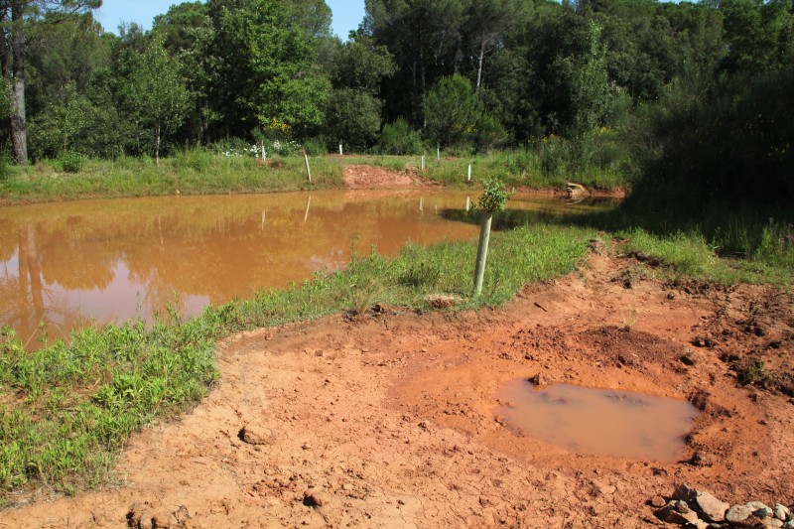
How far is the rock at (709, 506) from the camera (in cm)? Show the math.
Endpoints: (694, 498), (725, 515)
Actual size ≈ 25.2 cm
Size in the image = √((725 − 694)² + (515 − 498)²) = 35 px
Focal length ≈ 610 px
Distance from the camera = focal length × actual size ÷ size in the image = 610 × 25.2 ÷ 35 = 439.2 cm
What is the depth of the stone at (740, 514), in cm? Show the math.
Endpoints: (726, 513), (752, 513)
Actual size ≈ 17.7 cm
Size in the image = 752 − 726 = 26 px
Distance from the camera = focal length × actual size ÷ size in the image = 610 × 17.7 ÷ 26 = 415.3 cm
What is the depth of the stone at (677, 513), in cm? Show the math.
Endpoints: (653, 512), (697, 518)
Actual size ≈ 31.4 cm
Size in the image = √((697 − 653)² + (518 − 512)²) = 44 px
Distance from the camera = focal length × actual size ÷ size in the image = 610 × 31.4 ÷ 44 = 435.3 cm
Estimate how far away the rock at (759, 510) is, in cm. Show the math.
Endpoints: (747, 504), (773, 515)
Actual size ≈ 19.2 cm
Size in the image = √((773 − 747)² + (515 − 504)²) = 28 px
Distance from the camera = focal length × actual size ÷ size in the image = 610 × 19.2 ÷ 28 = 418.3 cm
